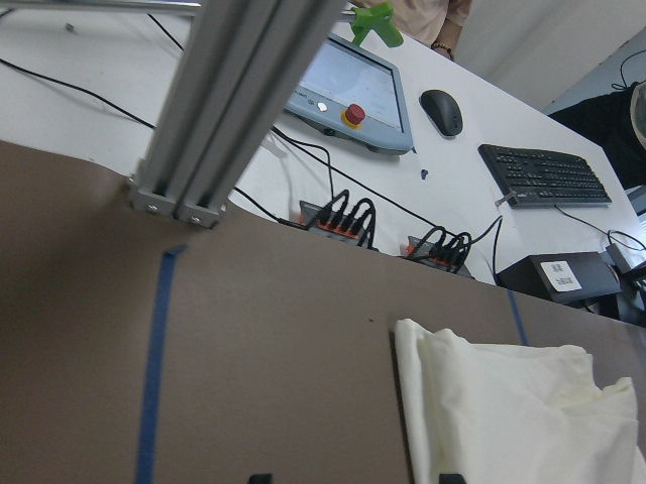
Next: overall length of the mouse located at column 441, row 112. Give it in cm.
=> 10.5 centimeters end to end.
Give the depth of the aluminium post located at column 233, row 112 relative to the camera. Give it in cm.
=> 29.0 centimeters.
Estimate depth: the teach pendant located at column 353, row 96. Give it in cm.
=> It's 74.2 centimeters away.
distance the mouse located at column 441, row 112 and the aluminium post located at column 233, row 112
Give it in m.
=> It comes to 0.697 meters.
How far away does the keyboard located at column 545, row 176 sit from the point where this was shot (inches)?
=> Looks like 39.9 inches.
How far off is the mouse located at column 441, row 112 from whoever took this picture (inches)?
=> I'd say 35.6 inches.
